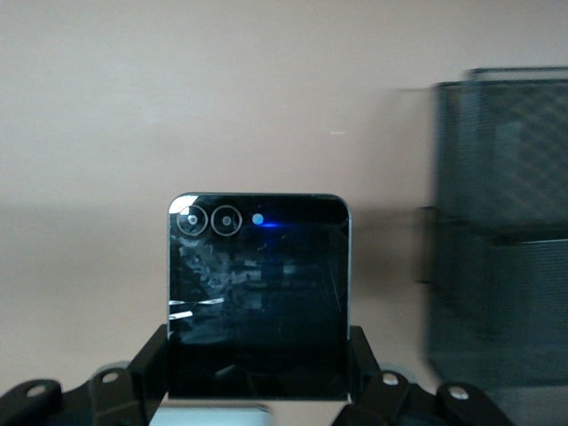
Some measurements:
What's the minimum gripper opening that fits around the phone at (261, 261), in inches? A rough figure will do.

My estimate is 3 inches.

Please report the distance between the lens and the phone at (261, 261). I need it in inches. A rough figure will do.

The depth is 5 inches.

